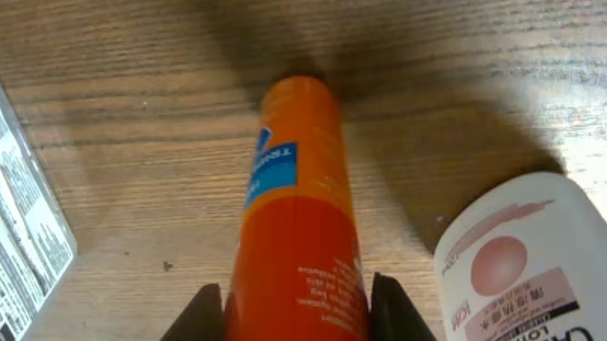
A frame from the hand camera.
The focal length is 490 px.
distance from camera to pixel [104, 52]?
The camera is 6.8 inches from pixel [104, 52].
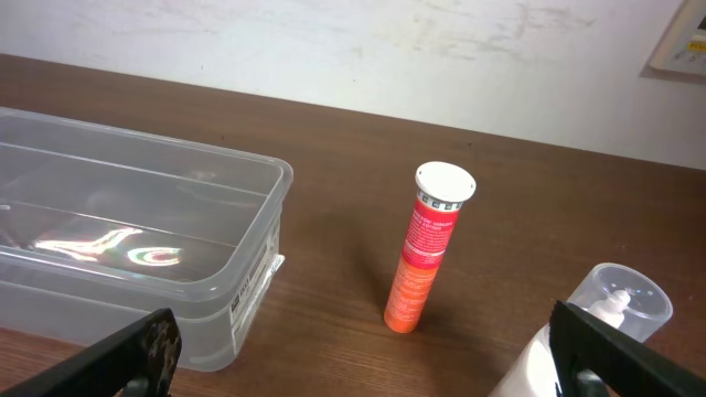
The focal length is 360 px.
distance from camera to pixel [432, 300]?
The camera is 12.2 inches from pixel [432, 300].
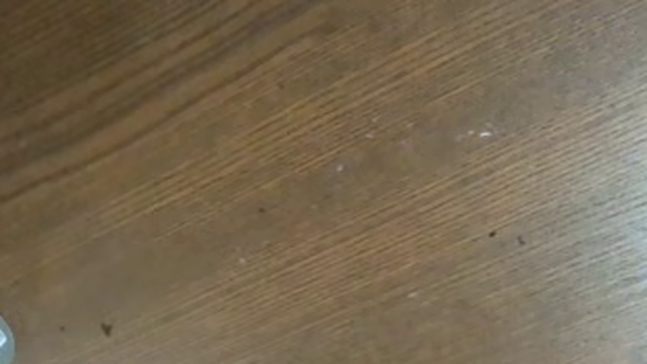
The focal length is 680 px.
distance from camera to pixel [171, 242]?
The camera is 10.8 inches from pixel [171, 242].
